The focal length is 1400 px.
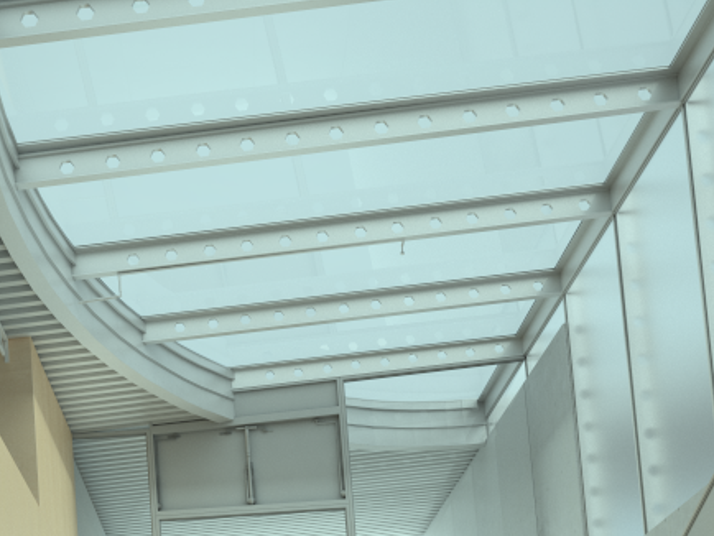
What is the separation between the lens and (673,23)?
32.5 ft

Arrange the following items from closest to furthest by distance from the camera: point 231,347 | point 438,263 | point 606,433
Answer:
point 606,433
point 438,263
point 231,347

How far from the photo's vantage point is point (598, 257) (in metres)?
12.4

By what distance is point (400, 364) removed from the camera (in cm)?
1498

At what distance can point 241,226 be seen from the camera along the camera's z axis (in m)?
11.6

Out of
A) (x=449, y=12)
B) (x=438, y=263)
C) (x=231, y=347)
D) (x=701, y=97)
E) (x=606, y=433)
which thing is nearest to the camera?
(x=449, y=12)

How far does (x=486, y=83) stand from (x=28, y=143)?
304cm

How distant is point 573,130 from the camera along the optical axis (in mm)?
11044

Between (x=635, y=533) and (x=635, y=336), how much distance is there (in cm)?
152

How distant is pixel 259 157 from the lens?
10032 millimetres

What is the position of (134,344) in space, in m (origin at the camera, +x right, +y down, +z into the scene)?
(-1.98, 0.65, 12.77)

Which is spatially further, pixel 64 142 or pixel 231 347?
pixel 231 347

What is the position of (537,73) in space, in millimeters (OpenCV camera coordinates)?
(1166, -1189, 10169)

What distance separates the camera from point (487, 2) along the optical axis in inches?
365

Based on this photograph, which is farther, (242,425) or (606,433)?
(242,425)

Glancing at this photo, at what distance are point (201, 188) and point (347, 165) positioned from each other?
3.53ft

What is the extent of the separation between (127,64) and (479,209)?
12.1ft

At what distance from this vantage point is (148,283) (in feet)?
40.5

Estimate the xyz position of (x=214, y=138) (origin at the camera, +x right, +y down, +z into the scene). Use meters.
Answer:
(-0.96, -0.81, 10.05)

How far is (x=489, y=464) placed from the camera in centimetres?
1464

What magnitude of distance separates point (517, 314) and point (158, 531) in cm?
417

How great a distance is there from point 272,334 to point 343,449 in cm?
145

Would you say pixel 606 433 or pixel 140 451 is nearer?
pixel 606 433
